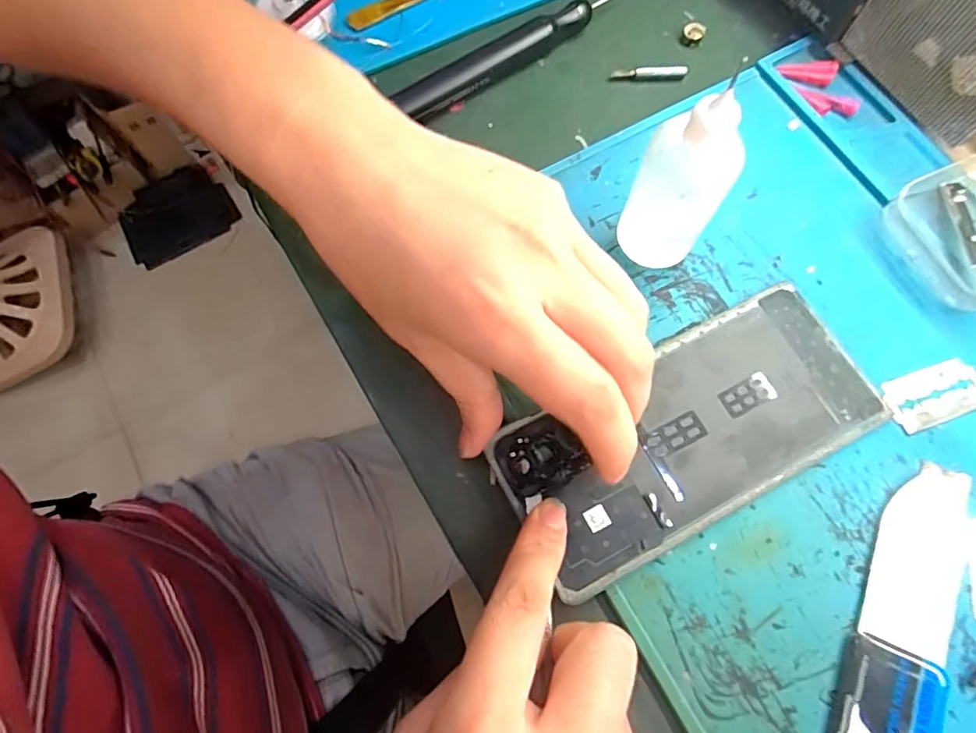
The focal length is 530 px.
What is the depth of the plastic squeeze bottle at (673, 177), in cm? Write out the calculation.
Opposite edges: (746, 57), (621, 248)
True size ≈ 9.1 cm
Size in pixels = sqrt((746 - 621)^2 + (248 - 57)^2) = 228 px
Depth = focal length * true size / size in pixels = 530 * 9.1 / 228 = 21.2 cm
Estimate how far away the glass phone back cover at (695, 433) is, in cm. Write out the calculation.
Opposite edges: (519, 518), (828, 332)
True size ≈ 15.0 cm
Size in pixels = sqrt((828 - 519)^2 + (518 - 332)^2) = 361 px
Depth = focal length * true size / size in pixels = 530 * 15.0 / 361 = 22.0 cm
